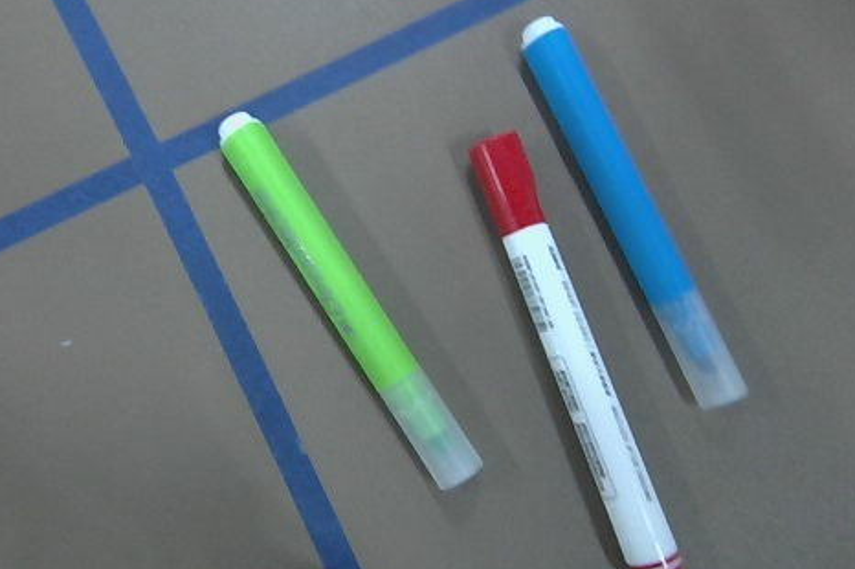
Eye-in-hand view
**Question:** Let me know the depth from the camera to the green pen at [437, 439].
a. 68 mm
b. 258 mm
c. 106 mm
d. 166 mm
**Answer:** b

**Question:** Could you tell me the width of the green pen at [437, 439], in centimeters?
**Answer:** 1.5 cm

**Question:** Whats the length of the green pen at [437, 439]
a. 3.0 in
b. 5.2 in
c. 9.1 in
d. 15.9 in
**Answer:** b

